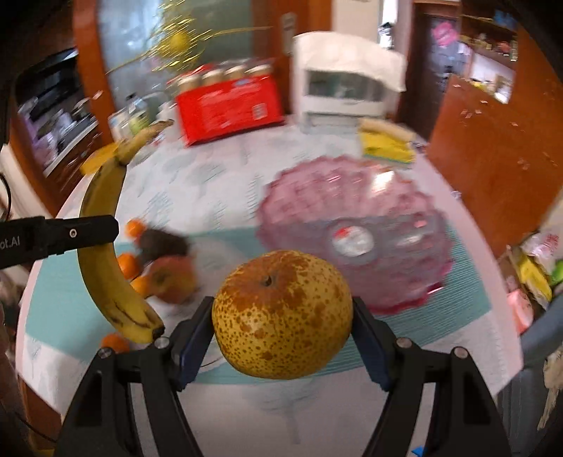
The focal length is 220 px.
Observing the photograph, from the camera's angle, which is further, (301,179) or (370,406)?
(301,179)

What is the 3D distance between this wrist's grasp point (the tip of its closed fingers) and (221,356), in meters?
0.16

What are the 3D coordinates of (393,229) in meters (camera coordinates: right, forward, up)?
(0.182, 0.321, 0.021)

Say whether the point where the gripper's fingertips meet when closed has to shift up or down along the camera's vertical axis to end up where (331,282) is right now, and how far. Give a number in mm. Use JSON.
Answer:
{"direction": "up", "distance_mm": 19}

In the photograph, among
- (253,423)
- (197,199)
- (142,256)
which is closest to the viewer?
(253,423)

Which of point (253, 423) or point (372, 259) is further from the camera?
point (372, 259)

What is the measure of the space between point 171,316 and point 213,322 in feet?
0.69

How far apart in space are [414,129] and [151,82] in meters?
3.23

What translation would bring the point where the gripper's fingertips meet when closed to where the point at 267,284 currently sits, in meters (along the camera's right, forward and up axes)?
(-0.007, -0.039, 0.018)

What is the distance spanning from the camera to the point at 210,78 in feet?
1.42

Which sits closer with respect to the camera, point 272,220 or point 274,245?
point 274,245

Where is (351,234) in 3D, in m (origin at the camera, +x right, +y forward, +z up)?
(0.108, 0.326, 0.011)

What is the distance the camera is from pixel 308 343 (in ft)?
0.24

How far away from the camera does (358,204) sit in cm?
35.3

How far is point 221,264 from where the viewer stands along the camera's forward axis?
0.30 m

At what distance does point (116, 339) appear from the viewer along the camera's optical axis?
0.650ft

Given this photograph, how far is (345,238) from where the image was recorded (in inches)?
12.67

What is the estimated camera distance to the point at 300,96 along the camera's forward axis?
47.5 cm

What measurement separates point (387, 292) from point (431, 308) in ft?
0.34

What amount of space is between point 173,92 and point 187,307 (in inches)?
21.87

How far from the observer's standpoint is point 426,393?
0.580 feet

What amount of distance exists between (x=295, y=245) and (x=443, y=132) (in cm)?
220.4

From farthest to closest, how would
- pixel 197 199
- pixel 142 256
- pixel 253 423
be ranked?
pixel 197 199 → pixel 142 256 → pixel 253 423

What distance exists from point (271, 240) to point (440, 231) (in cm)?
24.8

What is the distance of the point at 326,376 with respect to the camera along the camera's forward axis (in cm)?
21.0

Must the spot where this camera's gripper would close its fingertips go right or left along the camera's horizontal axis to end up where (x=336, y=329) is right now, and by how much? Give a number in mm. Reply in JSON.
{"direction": "right", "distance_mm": 21}

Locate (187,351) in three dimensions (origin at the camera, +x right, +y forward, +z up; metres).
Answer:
(-0.036, 0.067, -0.041)
